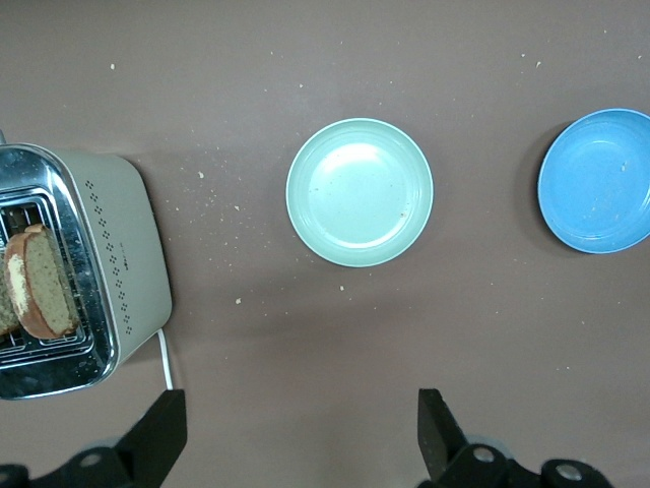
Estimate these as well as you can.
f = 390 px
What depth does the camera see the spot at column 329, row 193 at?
around 53.9 cm
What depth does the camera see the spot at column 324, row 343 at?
around 58.1 cm
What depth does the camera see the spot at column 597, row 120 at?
around 52.7 cm
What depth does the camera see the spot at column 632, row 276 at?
around 57.8 cm
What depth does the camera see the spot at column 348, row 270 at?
around 56.4 cm
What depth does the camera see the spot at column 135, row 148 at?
around 52.6 cm
